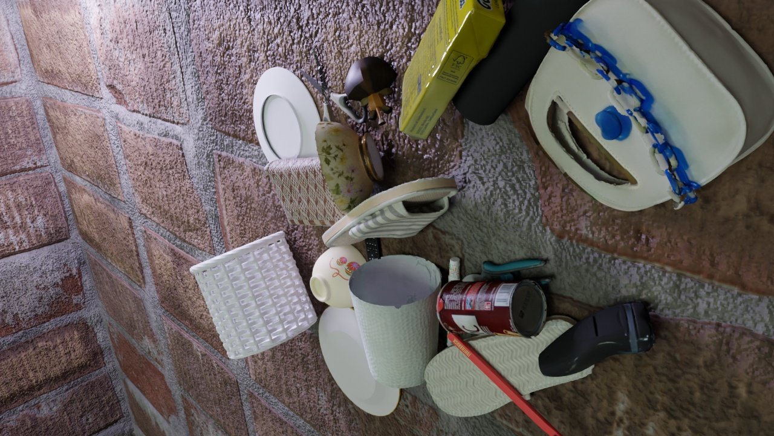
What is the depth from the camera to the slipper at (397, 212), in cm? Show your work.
Edges: (322, 237), (457, 192)
Real size parallel to the image plane ≈ 20.3 cm
Apparent size = √((457 - 322)² + (237 - 192)²) = 142 px
Focal length ≈ 550 px
Depth = focal length · real size / apparent size = 550 · 20.3 / 142 = 78.6 cm
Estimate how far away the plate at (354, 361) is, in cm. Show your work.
Edges: (325, 309), (386, 415)
Real size parallel to the image plane ≈ 23.2 cm
Apparent size = √((386 - 325)² + (415 - 309)²) = 122 px
Depth = focal length · real size / apparent size = 550 · 23.2 / 122 = 104.6 cm
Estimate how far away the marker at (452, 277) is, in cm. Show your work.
Edges: (453, 257), (452, 345)
Real size parallel to the image plane ≈ 12.7 cm
Apparent size = √((453 - 452)² + (345 - 257)²) = 88 px
Depth = focal length · real size / apparent size = 550 · 12.7 / 88 = 79.4 cm
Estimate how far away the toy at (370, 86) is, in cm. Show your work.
Edges: (379, 57), (379, 125)
Real size parallel to the image plane ≈ 9.3 cm
Apparent size = 125 - 57 = 68 px
Depth = focal length · real size / apparent size = 550 · 9.3 / 68 = 75.2 cm
